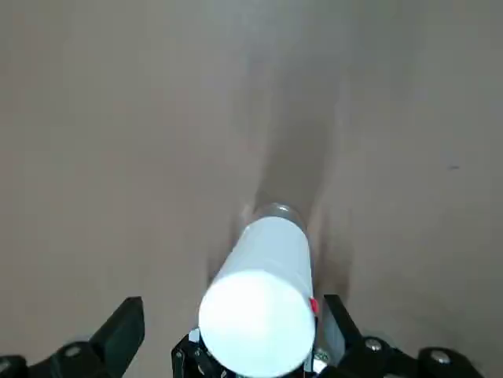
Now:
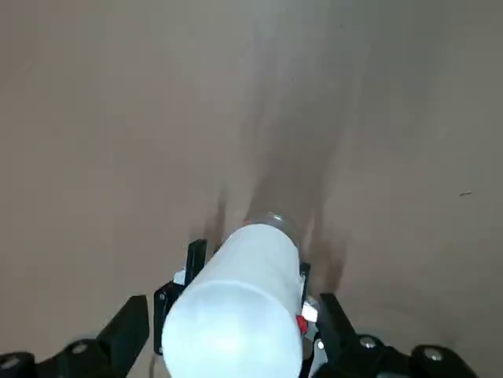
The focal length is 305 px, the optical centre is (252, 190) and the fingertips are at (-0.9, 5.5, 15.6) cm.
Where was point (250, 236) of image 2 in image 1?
[262, 228]
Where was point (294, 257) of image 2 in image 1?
[304, 245]
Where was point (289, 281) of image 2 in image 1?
[301, 268]
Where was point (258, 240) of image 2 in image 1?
[269, 231]
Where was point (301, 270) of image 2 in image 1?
[310, 262]
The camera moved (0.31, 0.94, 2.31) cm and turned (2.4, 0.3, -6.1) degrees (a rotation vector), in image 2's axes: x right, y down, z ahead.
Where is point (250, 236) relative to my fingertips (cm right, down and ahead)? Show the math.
Match in image 1: (262, 228)
Lens distortion: small
Without the rotation = (262, 228) rotated by (-2.4, -0.3, 6.1) degrees = (256, 242)
Parallax in x = 256 - 250 = 6 px, too small to triangulate
Estimated depth ≈ 17.9 cm
Right of the camera = (x - centre x) · depth / focal length = (250 - 252) · 17.9 / 305 = -0.1 cm
Down from the camera = (y - centre y) · depth / focal length = (236 - 190) · 17.9 / 305 = 2.7 cm
Offset = (right, down, depth) - fingertips = (-0.1, 2.7, 17.9) - (-0.9, 5.5, 15.6) = (0.8, -2.8, 2.3) cm
Would the fingertips close on that exact spot? no
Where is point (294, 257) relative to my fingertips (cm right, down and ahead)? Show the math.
Match in image 1: (304, 245)
Lens distortion: small
Without the rotation = (304, 245) rotated by (-2.4, -0.3, 6.1) degrees = (296, 263)
Parallax in y = 263 - 257 = 6 px, too small to triangulate
Estimated depth ≈ 18.7 cm
Right of the camera = (x - centre x) · depth / focal length = (294 - 252) · 18.7 / 305 = 2.6 cm
Down from the camera = (y - centre y) · depth / focal length = (257 - 190) · 18.7 / 305 = 4.1 cm
Offset = (right, down, depth) - fingertips = (2.6, 4.1, 18.7) - (-0.9, 5.5, 15.6) = (3.5, -1.4, 3.1) cm
Would the fingertips close on that exact spot? no
